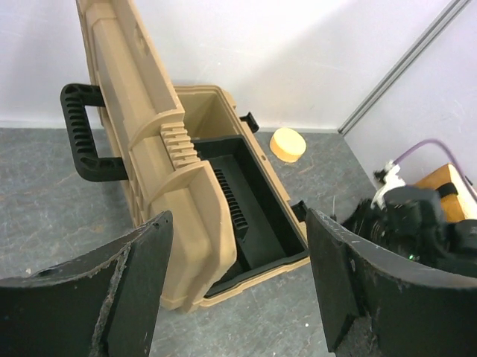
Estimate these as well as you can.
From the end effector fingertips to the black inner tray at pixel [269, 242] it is 404 millimetres.
